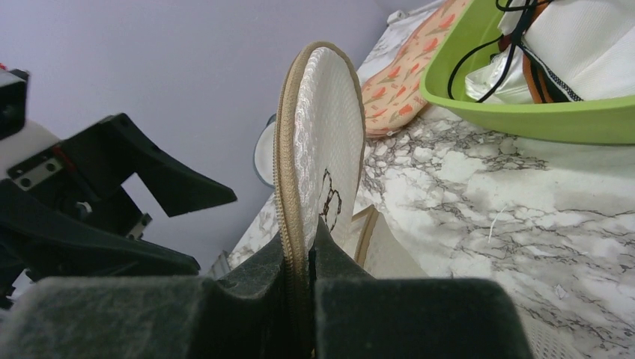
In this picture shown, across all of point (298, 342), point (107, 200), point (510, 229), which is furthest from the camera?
point (510, 229)

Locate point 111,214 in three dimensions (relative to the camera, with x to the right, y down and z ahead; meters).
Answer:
(-0.166, 0.026, 0.257)

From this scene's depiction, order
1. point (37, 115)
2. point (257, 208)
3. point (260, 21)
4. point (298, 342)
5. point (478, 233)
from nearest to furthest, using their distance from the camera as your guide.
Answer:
point (298, 342)
point (478, 233)
point (37, 115)
point (260, 21)
point (257, 208)

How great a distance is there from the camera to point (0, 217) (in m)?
0.172

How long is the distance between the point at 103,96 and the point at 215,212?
0.334 meters

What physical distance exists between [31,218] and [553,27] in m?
0.406

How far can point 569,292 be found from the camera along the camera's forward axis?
23.9 centimetres

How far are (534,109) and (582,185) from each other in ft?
0.274

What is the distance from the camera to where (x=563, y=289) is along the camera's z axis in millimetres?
242

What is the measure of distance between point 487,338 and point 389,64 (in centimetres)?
65.5

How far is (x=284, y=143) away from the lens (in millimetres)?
110

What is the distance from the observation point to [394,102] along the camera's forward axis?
1.770 ft

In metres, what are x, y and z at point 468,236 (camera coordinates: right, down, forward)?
(0.150, 0.056, 0.326)

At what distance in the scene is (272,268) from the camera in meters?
0.086

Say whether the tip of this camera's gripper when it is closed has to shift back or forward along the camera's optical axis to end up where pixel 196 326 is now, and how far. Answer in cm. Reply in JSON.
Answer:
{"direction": "back", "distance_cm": 11.6}

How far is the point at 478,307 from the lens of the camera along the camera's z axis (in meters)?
0.032

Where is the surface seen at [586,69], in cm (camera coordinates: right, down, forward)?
(22.5, -9.5, 27.1)

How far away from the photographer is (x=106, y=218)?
0.250 meters

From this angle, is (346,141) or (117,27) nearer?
(346,141)

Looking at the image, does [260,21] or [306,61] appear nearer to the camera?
[306,61]

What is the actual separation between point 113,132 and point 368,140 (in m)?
0.408

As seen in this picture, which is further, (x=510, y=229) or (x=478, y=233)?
(x=478, y=233)

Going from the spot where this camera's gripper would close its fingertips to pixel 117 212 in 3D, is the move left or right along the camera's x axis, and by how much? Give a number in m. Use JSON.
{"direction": "left", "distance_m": 0.159}

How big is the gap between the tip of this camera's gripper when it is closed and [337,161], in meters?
0.032

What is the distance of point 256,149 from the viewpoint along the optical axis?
717 millimetres

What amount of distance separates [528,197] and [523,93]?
117 millimetres

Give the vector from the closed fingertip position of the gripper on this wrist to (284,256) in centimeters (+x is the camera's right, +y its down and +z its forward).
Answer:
(-0.3, 0.4, -5.3)
